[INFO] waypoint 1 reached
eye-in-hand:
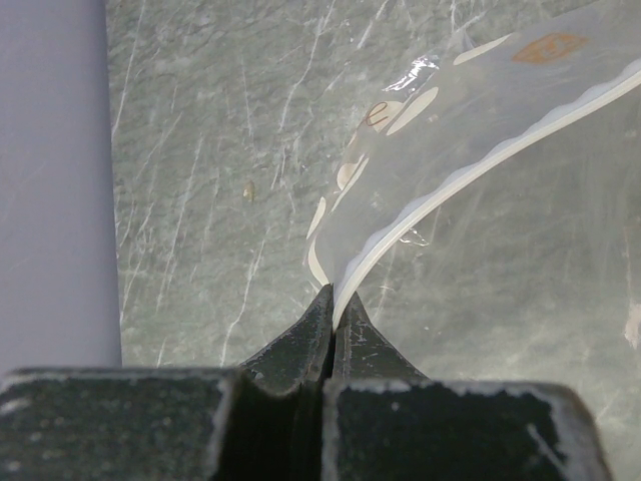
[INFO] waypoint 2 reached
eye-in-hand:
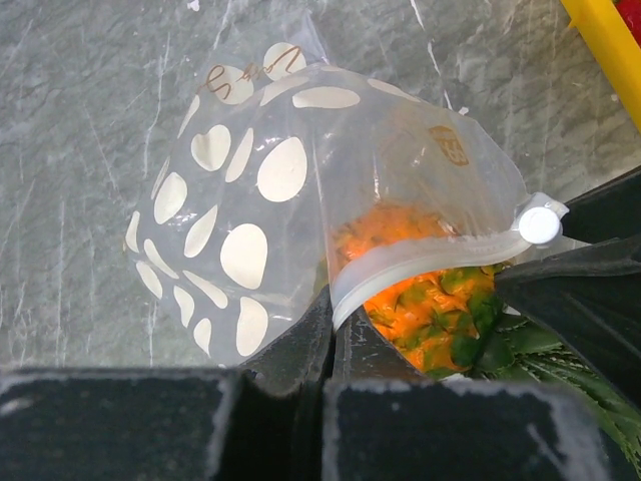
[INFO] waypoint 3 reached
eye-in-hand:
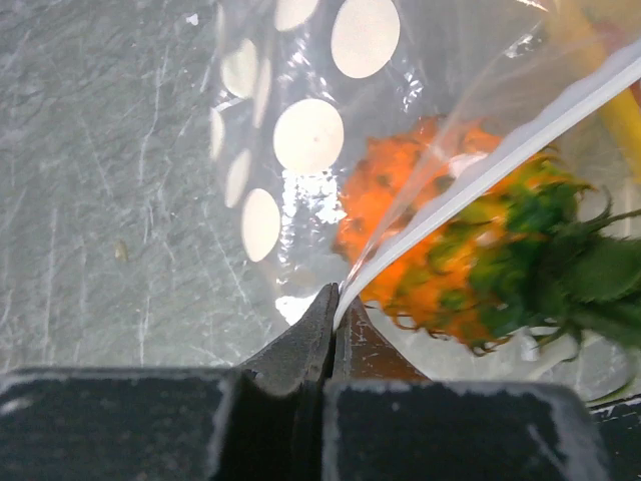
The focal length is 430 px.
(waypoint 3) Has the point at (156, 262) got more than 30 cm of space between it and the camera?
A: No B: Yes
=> B
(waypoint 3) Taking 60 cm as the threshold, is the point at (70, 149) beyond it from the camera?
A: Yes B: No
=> B
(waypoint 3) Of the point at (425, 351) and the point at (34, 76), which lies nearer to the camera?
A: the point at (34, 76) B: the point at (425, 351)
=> B
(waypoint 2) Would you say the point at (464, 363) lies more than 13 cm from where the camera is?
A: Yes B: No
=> A
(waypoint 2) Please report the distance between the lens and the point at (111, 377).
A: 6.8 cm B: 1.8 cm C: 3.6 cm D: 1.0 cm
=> C
